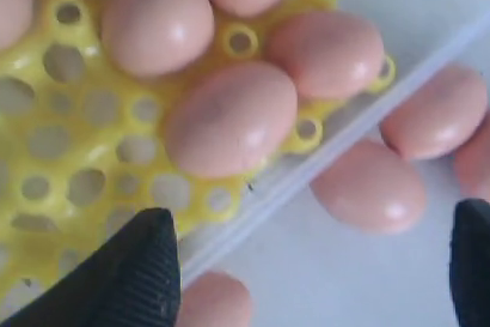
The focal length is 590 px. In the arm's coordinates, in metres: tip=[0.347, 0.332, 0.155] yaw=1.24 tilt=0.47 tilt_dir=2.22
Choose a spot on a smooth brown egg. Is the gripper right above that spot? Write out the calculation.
Smooth brown egg: pixel (372, 191)
Going straight down, the gripper lands at: (224, 176)
Error right in the image ≈ 0.066 m
Error up in the image ≈ -0.009 m
Image right, in the arm's axes = (cos(yaw), sin(yaw)) = (cos(1.24), sin(1.24)) = (0.325, 0.946)
Image up, in the arm's axes = (-sin(yaw), cos(yaw)) = (-0.946, 0.325)
Move = error right * image right + error up * image up = 0.066 * (0.325, 0.946) + (-0.009) * (-0.946, 0.325) = (0.030, 0.060) m
Goal = tip + move = (0.347, 0.332) + (0.030, 0.060) = (0.377, 0.392) m
Length of the move = sqrt(0.030^2 + 0.060^2) = 0.067 m
Lined up (within 0.02 m)? 0.067 >= 0.02, so no
